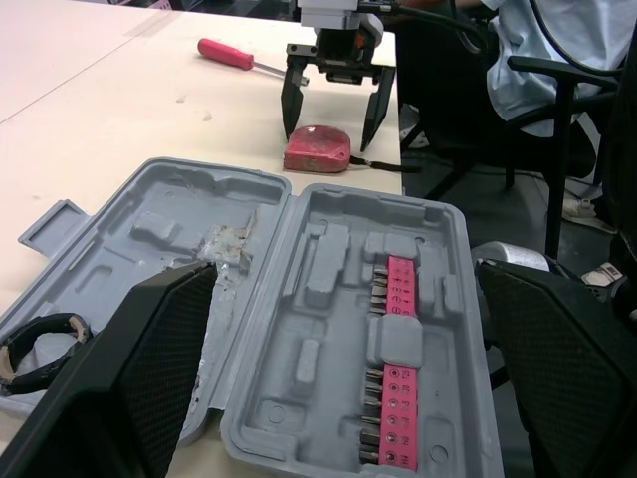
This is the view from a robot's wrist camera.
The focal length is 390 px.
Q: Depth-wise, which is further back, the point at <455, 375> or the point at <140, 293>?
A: The point at <455, 375>.
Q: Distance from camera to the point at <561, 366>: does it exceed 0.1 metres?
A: No.
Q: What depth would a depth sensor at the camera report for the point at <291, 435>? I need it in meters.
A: 0.172 metres.
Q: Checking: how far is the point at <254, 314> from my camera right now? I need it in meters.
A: 0.218 metres.
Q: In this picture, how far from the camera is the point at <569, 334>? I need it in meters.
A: 0.067 metres.
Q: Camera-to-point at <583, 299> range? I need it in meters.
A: 0.070 metres.
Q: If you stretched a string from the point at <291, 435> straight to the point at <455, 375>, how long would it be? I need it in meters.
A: 0.093 metres.
